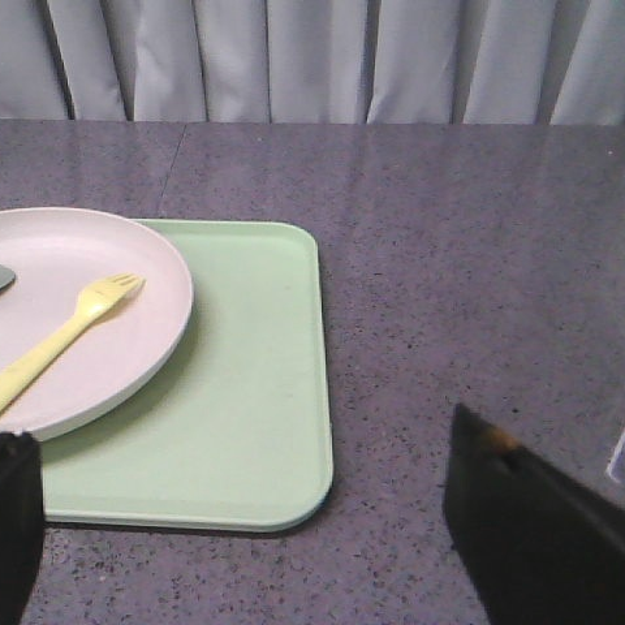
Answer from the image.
The lateral move that lines the hand up with the large rectangular light-green tray at pixel (220, 445) is 0.7 cm to the left.
The Euclidean distance from the gripper fingertips to the plate at pixel (57, 248) is 38.2 cm.
